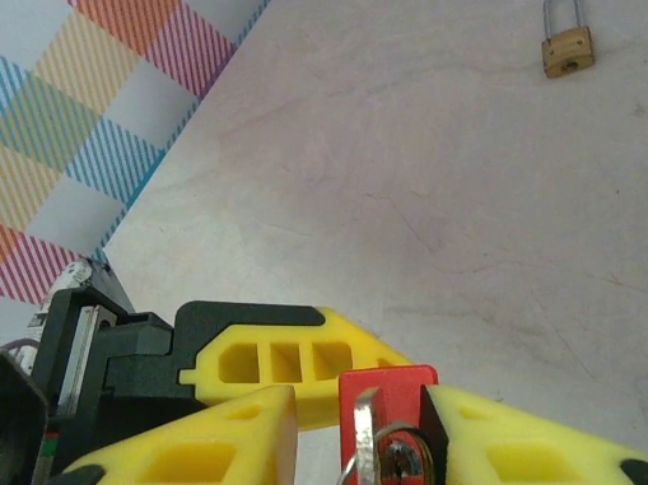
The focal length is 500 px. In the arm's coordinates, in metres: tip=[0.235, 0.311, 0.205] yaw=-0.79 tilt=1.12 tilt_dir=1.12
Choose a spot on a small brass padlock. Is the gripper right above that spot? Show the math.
Small brass padlock: pixel (567, 50)
Where the gripper would land: (596, 482)
Gap right in the image ≈ 0.048 m, after correcting for the viewing angle (in raw pixels, the point is left of the landing spot)
Gap up in the image ≈ 0.243 m
Image right, in the arm's axes = (cos(yaw), sin(yaw)) = (cos(-0.79), sin(-0.79)) = (0.704, -0.710)
Image up, in the arm's axes = (-sin(yaw), cos(yaw)) = (0.710, 0.704)
Move = gap right × image right + gap up × image up = 0.048 × (0.704, -0.710) + 0.243 × (0.710, 0.704) = (0.206, 0.137) m
Goal = tip + move = (0.235, 0.311) + (0.206, 0.137) = (0.441, 0.448) m
Distance to move = √(0.206² + 0.137²) = 0.247 m
Lined up (within 0.02 m)? 0.247 ≥ 0.02, so no
